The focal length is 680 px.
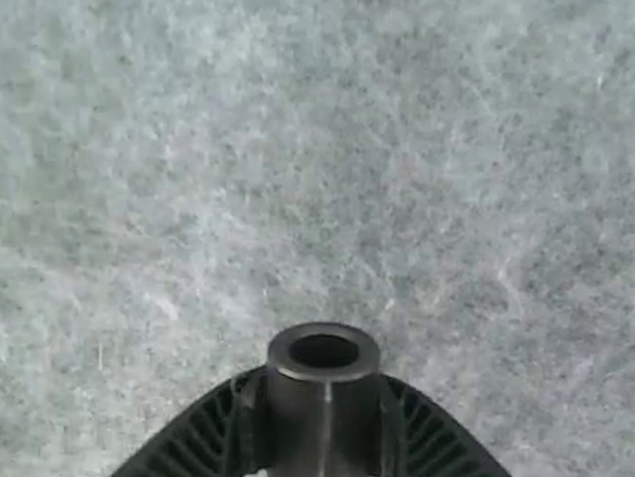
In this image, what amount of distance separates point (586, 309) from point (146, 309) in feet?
0.288

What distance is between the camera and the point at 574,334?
0.130 metres

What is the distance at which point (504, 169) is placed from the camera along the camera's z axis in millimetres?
128

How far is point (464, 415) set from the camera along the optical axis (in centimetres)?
13.5

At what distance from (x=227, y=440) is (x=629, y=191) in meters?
0.086

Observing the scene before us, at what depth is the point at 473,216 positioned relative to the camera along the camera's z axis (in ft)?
0.424

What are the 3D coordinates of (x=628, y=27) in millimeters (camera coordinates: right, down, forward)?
(56, -38, 123)

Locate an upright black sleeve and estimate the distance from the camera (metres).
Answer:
[322,440], 0.107 metres

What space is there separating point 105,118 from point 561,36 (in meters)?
0.088

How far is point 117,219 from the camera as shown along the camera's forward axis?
13.8cm

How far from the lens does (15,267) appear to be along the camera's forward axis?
0.142 meters

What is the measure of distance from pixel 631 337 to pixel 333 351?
0.059m

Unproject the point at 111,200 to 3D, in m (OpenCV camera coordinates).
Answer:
(-0.041, -0.008, 0.138)

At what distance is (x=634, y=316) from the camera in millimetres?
129

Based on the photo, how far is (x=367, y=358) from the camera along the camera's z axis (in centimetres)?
11.0
